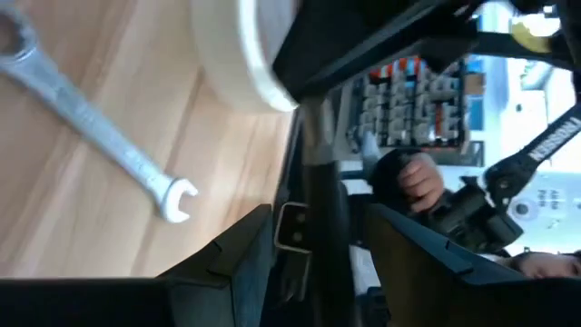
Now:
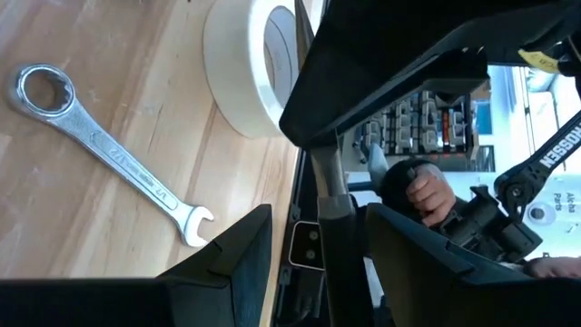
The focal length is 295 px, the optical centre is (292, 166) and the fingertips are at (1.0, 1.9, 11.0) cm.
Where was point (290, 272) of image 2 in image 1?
[277, 254]
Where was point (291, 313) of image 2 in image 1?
[276, 296]
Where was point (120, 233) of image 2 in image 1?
[88, 204]
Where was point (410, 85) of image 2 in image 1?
[403, 42]
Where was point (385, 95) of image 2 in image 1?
[378, 47]
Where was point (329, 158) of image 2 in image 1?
[319, 107]
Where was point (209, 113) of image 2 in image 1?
[194, 81]
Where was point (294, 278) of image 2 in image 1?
[280, 261]
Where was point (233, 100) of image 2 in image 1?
[221, 68]
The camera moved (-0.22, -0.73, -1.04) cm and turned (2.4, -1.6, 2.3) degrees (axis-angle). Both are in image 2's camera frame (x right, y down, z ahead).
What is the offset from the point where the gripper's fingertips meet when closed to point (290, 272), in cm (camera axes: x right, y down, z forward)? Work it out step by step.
Same point in image 1: (277, 254)
Lens distortion: small
Corrected for the turn = (277, 254) rotated by (-2.4, 1.6, -2.3) degrees = (289, 268)
Parallax in y = 268 - 272 = -4 px, too small to triangulate
Depth ~ 29.4 cm
Right of the camera = (x - centre x) * depth / focal length = (290 - 292) * 29.4 / 295 = -0.2 cm
Down from the camera = (y - centre y) * depth / focal length = (272 - 166) * 29.4 / 295 = 10.6 cm
Offset = (right, down, depth) - fingertips = (-0.2, 10.6, 29.4) - (1.0, 1.9, 11.0) = (-1.2, 8.7, 18.4) cm
Would closing now pinch that exact spot? no
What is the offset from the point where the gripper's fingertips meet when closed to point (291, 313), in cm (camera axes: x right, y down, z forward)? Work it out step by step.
Same point in image 1: (276, 296)
Lens distortion: small
Corrected for the turn = (276, 296) rotated by (-2.4, 1.6, -2.3) degrees = (290, 311)
Parallax in y = 311 - 313 = -2 px, too small to triangulate
Depth ~ 28.5 cm
Right of the camera = (x - centre x) * depth / focal length = (291 - 292) * 28.5 / 295 = -0.1 cm
Down from the camera = (y - centre y) * depth / focal length = (313 - 166) * 28.5 / 295 = 14.2 cm
Offset = (right, down, depth) - fingertips = (-0.1, 14.2, 28.5) - (1.0, 1.9, 11.0) = (-1.1, 12.3, 17.5) cm
Would closing now pinch that exact spot? no
